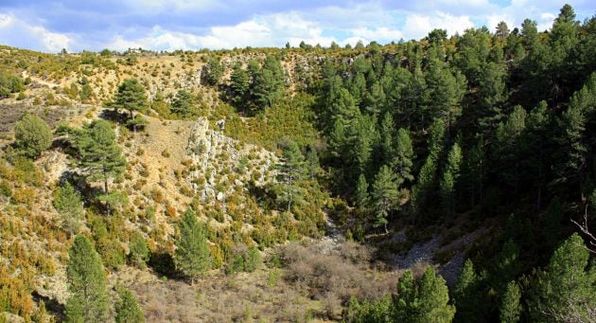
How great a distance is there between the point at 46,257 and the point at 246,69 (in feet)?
176

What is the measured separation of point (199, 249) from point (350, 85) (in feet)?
153

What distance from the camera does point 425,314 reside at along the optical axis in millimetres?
22266

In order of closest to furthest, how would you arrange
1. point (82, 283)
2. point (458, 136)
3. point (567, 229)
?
point (82, 283) → point (567, 229) → point (458, 136)

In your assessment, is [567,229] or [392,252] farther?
[392,252]

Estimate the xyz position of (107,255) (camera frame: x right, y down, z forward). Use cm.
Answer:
(-1548, 761, 3133)

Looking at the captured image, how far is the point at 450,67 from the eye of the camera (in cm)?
6894

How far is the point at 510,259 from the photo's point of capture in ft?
88.7

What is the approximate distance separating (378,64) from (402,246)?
45423 millimetres

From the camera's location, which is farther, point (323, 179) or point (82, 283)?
point (323, 179)

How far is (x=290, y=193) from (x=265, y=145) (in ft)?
37.5

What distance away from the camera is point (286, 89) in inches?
3056

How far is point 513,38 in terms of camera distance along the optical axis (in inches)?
2940

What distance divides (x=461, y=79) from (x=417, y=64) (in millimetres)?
11004

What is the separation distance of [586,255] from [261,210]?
103ft

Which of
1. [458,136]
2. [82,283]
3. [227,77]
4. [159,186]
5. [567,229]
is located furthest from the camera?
[227,77]

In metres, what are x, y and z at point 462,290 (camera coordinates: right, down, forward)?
(11.32, 8.87, 26.59)

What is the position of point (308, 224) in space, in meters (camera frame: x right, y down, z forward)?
(1.28, 7.48, 45.50)

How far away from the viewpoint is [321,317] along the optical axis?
30828mm

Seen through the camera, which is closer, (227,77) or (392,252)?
(392,252)

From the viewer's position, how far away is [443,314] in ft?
73.8

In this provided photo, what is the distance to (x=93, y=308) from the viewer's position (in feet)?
78.0

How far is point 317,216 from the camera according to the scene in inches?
1854
